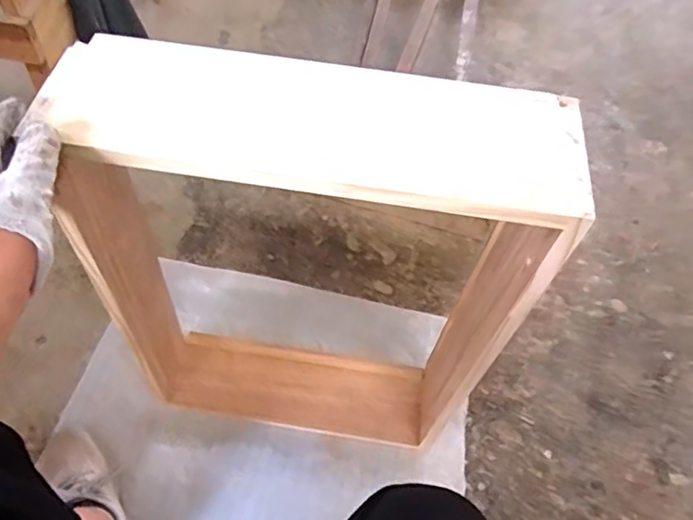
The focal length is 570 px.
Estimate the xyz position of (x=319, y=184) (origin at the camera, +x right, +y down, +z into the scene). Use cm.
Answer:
(-1.9, -5.2, 40.0)

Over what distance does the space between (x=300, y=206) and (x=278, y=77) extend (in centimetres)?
60.5

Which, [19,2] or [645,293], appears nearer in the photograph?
[19,2]

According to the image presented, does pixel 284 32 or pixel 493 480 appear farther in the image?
pixel 284 32

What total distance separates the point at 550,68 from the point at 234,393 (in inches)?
40.48

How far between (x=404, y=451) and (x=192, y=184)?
1.939 feet

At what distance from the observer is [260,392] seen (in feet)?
2.81

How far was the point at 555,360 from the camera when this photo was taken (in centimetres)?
92.1

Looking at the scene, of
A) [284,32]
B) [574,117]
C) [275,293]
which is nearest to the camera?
[574,117]

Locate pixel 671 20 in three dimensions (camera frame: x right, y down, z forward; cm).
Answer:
(78.6, -58.0, 143.4)

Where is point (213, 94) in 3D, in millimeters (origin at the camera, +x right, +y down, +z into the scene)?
(-102, -126, 432)

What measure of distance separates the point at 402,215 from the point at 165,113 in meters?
0.63

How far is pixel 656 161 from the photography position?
116.3 cm

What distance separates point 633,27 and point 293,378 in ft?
3.89

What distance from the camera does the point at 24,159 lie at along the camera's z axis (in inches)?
13.87

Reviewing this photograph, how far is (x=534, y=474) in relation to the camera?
0.82 metres

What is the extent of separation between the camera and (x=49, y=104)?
405 millimetres

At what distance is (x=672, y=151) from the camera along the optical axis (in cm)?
119.9

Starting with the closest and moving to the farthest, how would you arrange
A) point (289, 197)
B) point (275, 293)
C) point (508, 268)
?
point (508, 268), point (275, 293), point (289, 197)

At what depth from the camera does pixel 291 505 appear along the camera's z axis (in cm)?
78.2

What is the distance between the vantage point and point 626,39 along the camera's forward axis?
1385mm

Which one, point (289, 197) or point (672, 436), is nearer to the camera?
point (672, 436)

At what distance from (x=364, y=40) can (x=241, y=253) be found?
19.83 inches
